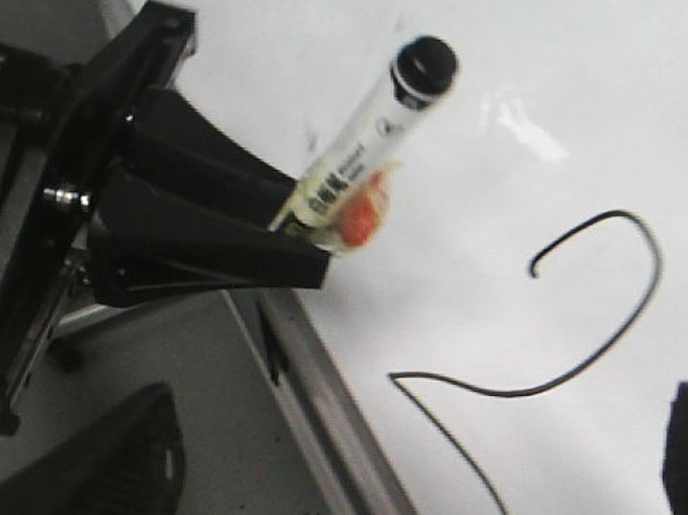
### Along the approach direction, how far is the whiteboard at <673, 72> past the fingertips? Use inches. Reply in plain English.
The axial distance from the jaws to the whiteboard at <673, 72> is 6.6 in.

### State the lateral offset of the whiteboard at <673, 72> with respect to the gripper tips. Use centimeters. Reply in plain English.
In the left-right direction, the whiteboard at <673, 72> is displaced from the claw by 9.1 cm right.

